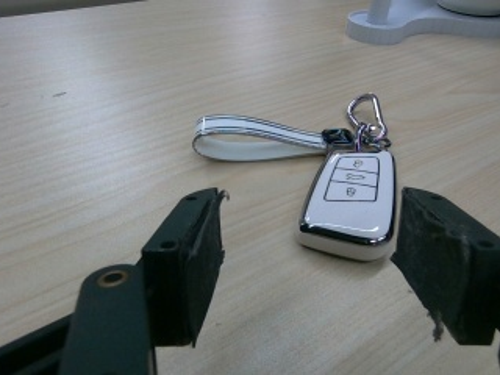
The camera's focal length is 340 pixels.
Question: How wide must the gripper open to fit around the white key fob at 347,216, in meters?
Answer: That'd be about 0.037 meters.

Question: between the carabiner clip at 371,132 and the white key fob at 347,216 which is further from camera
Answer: Probably the carabiner clip.

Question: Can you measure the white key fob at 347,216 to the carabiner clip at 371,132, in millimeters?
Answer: ~80 millimeters

